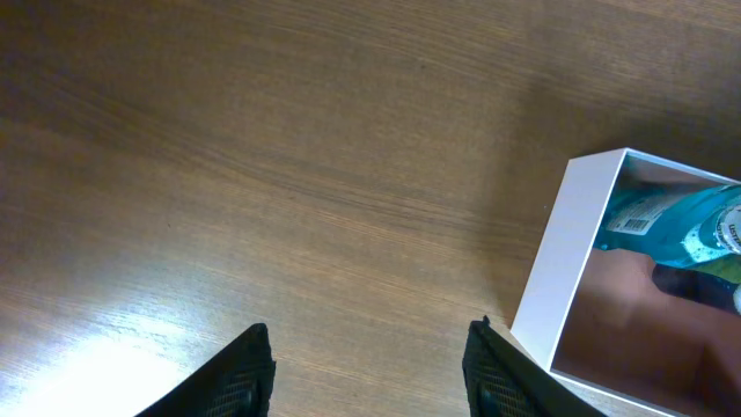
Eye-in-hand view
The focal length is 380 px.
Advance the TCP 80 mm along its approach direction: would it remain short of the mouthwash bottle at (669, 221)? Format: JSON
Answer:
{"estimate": true}
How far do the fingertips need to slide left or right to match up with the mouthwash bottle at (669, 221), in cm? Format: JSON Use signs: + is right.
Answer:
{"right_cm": 21.8}
